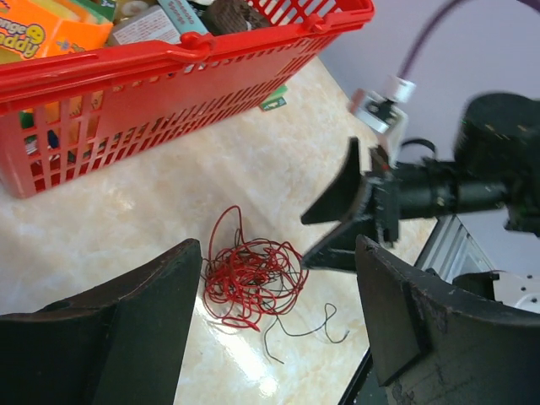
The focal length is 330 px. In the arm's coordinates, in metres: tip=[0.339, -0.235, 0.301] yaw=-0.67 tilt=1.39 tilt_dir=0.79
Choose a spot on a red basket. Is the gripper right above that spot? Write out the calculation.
Red basket: at (107, 105)
Where the gripper would land: (147, 323)
Offset right in the picture ≈ -0.090 m
Offset up in the picture ≈ 0.129 m
Picture right, in the arm's axes = (cos(yaw), sin(yaw)) = (cos(-0.67), sin(-0.67)) = (0.784, -0.621)
Picture up, in the arm's axes = (-sin(yaw), cos(yaw)) = (0.621, 0.784)
Move = offset right × picture right + offset up × picture up = -0.090 × (0.784, -0.621) + 0.129 × (0.621, 0.784) = (0.010, 0.157) m
Goal = tip + move = (0.339, -0.235) + (0.010, 0.157) = (0.349, -0.078) m
Distance to move = √(0.010² + 0.157²) = 0.157 m
Lined up (within 0.02 m)? 0.157 ≥ 0.02, so no
